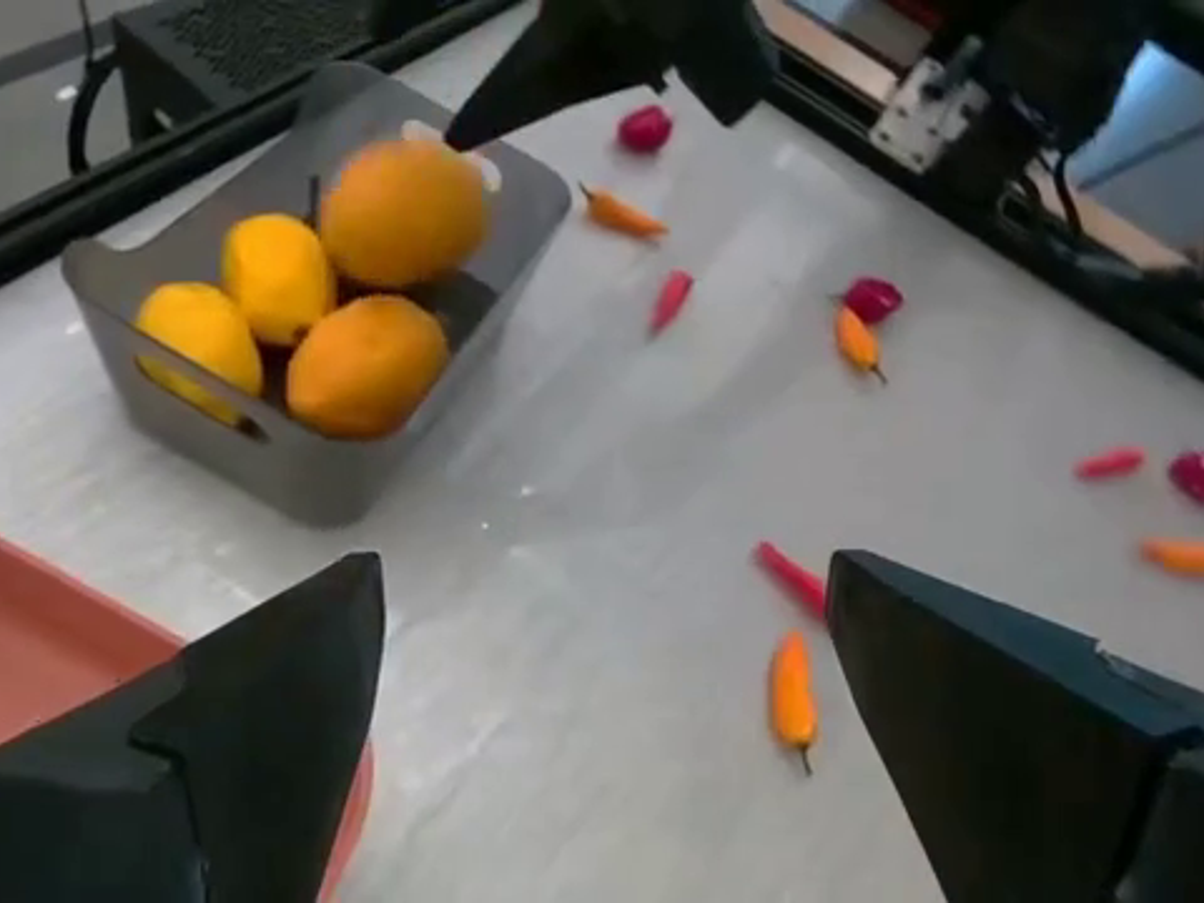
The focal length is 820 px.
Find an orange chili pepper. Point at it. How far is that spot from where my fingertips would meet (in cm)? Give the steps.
Where the fingertips would meet: pixel (604, 602), depth ~ 11.0 cm
Orange chili pepper: pixel (791, 663), depth ~ 36.4 cm
Forward = object depth - fingertip depth = 36.4 - 11.0 = 25.4 cm
Right of the fingertips ~ 10.8 cm
Down from the fingertips ~ 7.2 cm
Distance = sqrt(forward**2 + right**2 + down**2) = sqrt(25.4**2 + 10.8**2 + 7.2**2) = 28.5 cm
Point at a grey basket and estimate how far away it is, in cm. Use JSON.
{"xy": [317, 475], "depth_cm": 30.7}
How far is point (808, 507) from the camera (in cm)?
42.9
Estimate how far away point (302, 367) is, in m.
0.33
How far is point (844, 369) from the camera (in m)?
0.50
